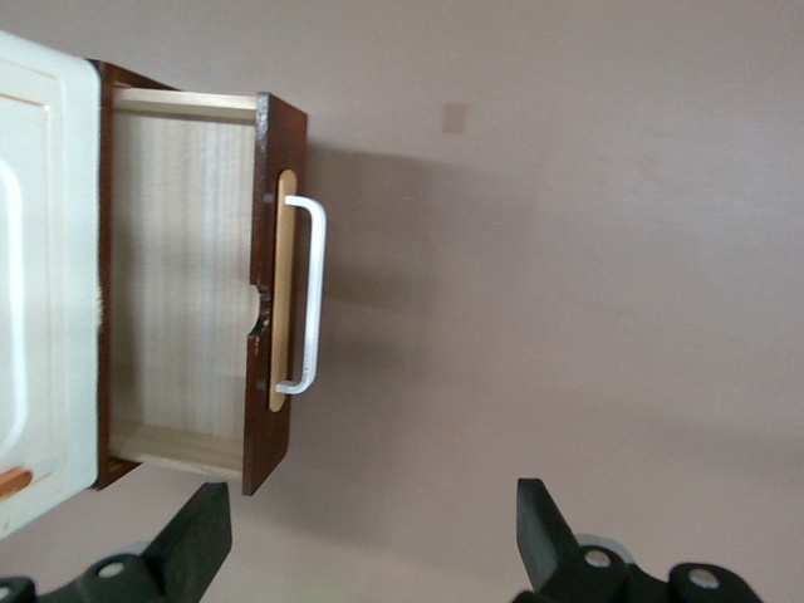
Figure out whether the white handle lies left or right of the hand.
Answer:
left
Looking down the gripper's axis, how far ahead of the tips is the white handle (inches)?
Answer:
9.9
